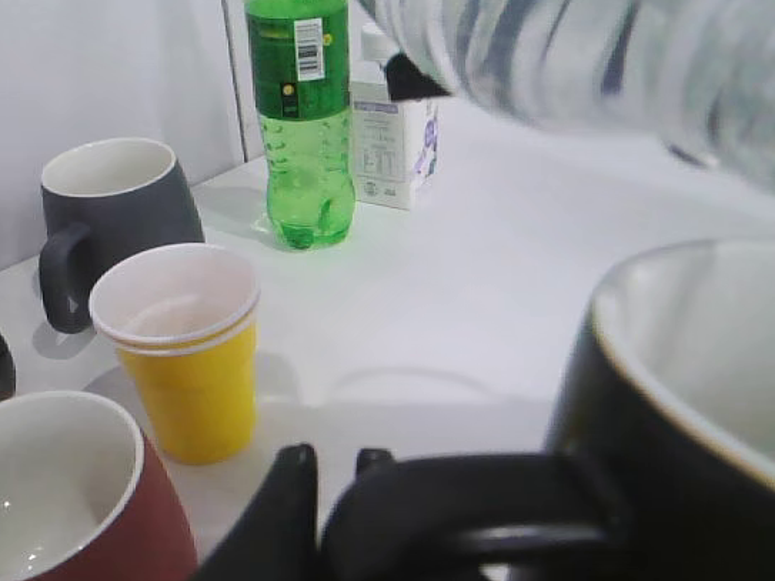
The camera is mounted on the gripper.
Identify the one closer to the camera: the bright green bottle or the yellow paper cup.
A) the bright green bottle
B) the yellow paper cup
Answer:
B
The yellow paper cup width?
A) 41.8 centimetres
B) 11.2 centimetres
C) 5.8 centimetres
D) 21.6 centimetres
Answer:
C
Between the rounded matte grey mug seen at [116, 221] and the maroon mug seen at [20, 540], which is further from where the shot was taken?
A) the maroon mug
B) the rounded matte grey mug
Answer:
B
What does the yellow paper cup measure lengthwise?
A) 9.9 centimetres
B) 5.0 centimetres
Answer:
A
